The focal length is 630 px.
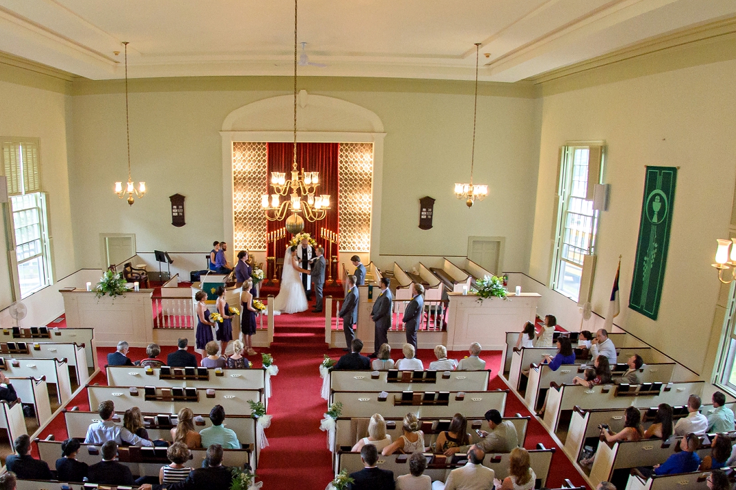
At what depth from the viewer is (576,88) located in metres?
12.9

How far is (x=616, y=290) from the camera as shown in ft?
36.1

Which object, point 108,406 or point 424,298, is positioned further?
point 424,298

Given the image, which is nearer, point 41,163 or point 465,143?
point 41,163

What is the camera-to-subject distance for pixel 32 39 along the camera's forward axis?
8482 millimetres

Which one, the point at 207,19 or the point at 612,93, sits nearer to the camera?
the point at 207,19

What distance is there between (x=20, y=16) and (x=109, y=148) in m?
6.51

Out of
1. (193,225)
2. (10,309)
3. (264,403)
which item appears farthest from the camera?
(193,225)

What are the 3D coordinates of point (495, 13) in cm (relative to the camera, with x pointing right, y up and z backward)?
(153, 284, -829)

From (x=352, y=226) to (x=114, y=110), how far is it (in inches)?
238

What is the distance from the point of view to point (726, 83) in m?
8.83

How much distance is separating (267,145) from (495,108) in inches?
204

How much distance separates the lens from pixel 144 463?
227 inches

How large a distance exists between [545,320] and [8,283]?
942cm

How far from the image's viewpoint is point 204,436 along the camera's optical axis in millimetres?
6064

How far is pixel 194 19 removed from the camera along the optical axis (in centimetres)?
843

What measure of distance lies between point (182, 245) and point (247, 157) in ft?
8.31

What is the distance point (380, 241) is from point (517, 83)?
4562mm

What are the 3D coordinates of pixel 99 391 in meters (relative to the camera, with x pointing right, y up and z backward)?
(-3.27, -1.78, -7.24)

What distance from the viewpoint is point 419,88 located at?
1445 centimetres

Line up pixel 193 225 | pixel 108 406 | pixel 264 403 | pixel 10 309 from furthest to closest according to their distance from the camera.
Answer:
pixel 193 225 → pixel 10 309 → pixel 264 403 → pixel 108 406

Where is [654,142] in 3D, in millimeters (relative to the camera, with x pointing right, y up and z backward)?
(4305, 1530, -10306)

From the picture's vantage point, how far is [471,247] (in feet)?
49.6
